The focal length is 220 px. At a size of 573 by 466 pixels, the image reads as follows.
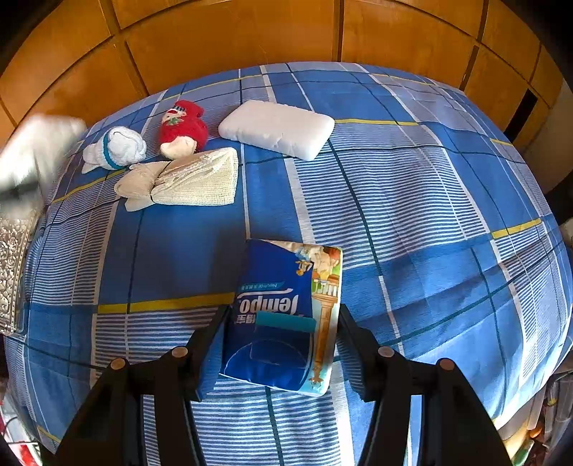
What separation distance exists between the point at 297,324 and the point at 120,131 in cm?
22.9

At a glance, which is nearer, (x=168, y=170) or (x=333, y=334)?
(x=333, y=334)

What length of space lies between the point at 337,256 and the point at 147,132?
275 mm

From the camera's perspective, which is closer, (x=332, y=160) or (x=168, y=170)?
(x=168, y=170)

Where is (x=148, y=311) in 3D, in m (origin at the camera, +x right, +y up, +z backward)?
(-0.090, -0.041, -0.124)

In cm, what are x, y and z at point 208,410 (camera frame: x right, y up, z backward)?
(-4.1, -9.1, -9.6)

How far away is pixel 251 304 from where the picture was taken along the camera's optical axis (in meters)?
0.09

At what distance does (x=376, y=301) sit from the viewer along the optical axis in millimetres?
119

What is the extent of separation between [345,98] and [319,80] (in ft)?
0.21

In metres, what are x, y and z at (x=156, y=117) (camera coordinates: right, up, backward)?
(-0.174, 0.185, -0.229)

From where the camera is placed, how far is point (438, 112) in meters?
0.21

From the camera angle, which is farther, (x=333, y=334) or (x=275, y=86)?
(x=275, y=86)

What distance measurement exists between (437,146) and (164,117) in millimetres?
288

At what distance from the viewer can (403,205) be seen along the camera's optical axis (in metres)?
0.15

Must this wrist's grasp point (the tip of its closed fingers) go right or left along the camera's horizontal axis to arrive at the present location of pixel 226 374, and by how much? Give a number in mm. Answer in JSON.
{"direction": "left", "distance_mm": 26}

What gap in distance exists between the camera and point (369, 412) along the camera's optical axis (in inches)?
3.60

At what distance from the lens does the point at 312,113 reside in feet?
0.57

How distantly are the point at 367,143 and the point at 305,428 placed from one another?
0.745 ft

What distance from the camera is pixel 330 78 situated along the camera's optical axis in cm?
24.3

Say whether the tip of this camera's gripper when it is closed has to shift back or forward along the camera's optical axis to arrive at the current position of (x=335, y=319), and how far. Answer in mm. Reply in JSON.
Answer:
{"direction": "back", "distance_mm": 39}

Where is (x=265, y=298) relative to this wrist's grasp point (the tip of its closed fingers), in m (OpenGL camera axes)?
(-0.008, 0.016, 0.036)

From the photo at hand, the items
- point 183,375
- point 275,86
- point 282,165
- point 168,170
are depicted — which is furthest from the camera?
point 275,86

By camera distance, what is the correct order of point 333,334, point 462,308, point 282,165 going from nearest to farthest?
point 333,334, point 462,308, point 282,165

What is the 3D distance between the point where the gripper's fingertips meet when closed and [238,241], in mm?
53

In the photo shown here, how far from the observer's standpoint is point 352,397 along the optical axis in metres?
0.10

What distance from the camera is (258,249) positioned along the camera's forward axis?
0.355 feet

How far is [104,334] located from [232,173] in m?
0.16
